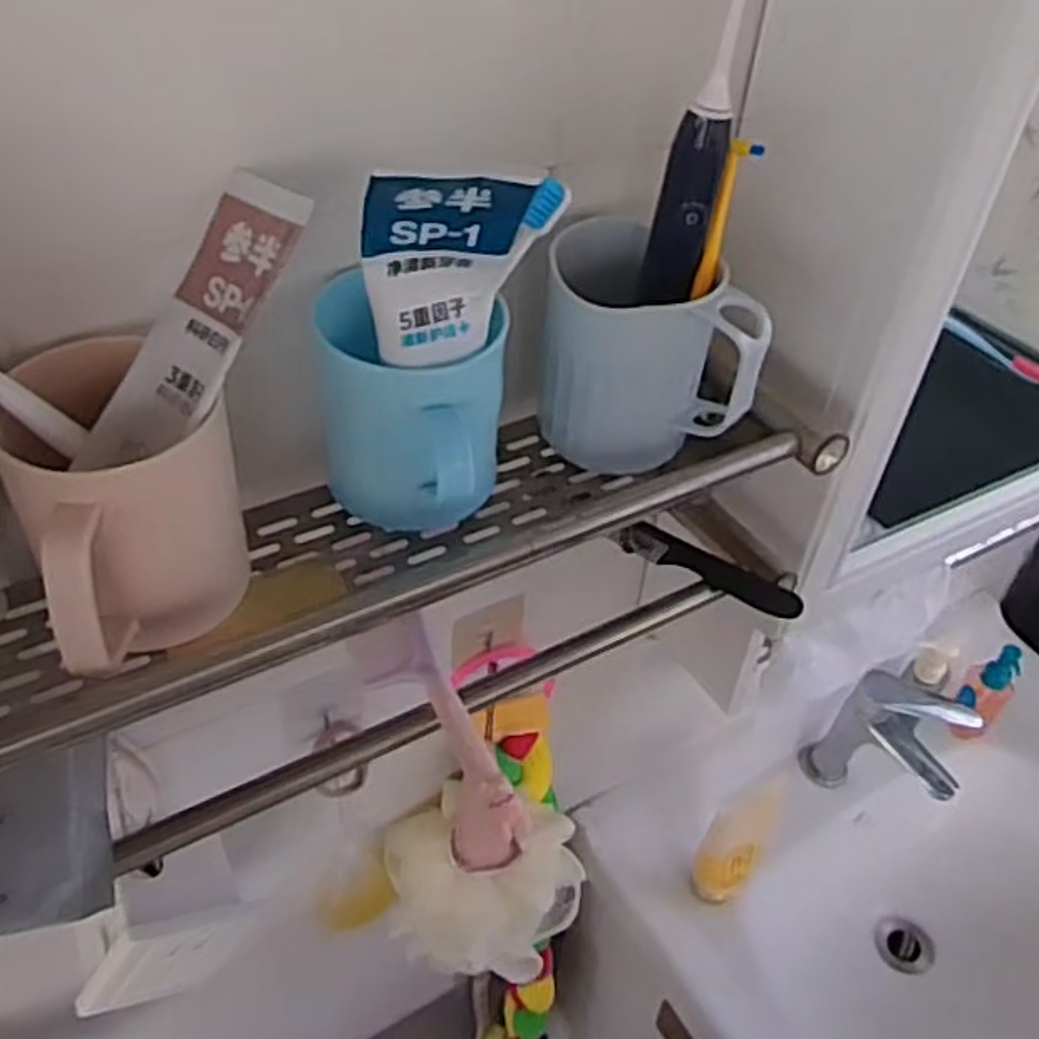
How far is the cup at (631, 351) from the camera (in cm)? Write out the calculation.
Edges: (633, 216), (633, 475)
True span: about 13.0 cm
Span in pixels = 475 - 216 = 259 px
Focal length: about 970 px
Distance from the camera = focal length * true span / span in pixels = 970 * 13.0 / 259 = 48.7 cm
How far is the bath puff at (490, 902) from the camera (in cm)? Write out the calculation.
Edges: (387, 876), (583, 876)
True span: about 15.0 cm
Span in pixels = 583 - 387 = 196 px
Distance from the camera = focal length * true span / span in pixels = 970 * 15.0 / 196 = 74.2 cm
